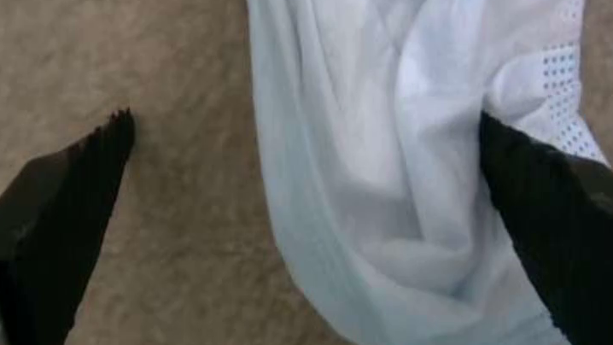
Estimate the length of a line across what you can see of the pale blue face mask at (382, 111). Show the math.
Real span ≈ 9.1 cm
Endpoints: (255, 115), (579, 106)
Apparent span = √((579 − 255)² + (115 − 106)²) = 324 px
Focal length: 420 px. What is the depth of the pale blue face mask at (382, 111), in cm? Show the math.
Depth = focal length × real span ÷ apparent span = 420 × 9.1 ÷ 324 = 11.8 cm
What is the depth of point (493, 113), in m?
0.118
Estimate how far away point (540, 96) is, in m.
0.117
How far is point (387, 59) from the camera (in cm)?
12.0
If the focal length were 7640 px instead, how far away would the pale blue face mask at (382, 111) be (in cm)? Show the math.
Depth = focal length × real span ÷ apparent span = 7640 × 9.1 ÷ 324 = 214.6 cm
